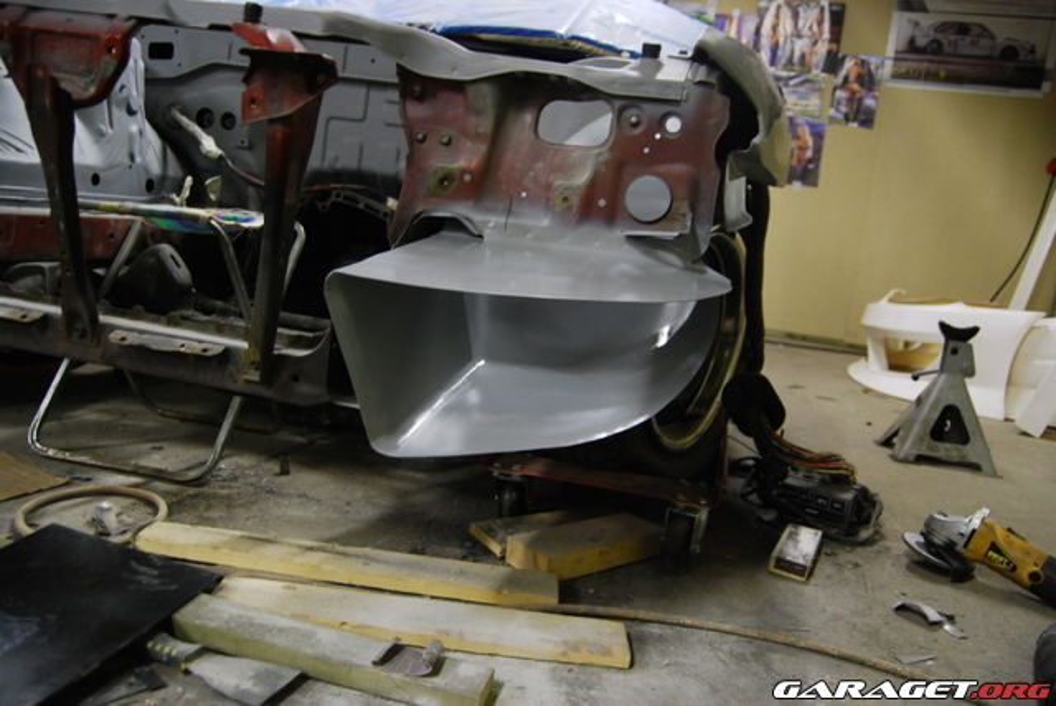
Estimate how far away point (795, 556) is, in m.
1.15
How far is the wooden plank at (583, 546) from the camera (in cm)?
107.7
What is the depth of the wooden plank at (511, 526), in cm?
114.1
